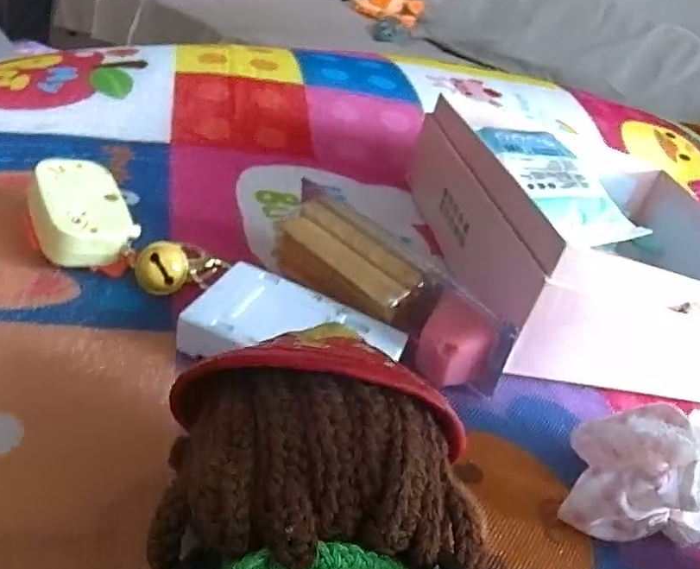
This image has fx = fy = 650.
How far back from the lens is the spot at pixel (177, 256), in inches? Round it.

10 inches or so.

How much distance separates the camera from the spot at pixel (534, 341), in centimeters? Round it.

Estimated at 27 centimeters.

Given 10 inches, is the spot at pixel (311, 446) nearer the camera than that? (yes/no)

Yes.

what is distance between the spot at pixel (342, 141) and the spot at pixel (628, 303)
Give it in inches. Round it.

10 inches or so.

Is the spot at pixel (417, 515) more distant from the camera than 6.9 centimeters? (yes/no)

Yes.

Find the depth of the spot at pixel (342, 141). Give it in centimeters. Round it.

Approximately 44 centimeters.

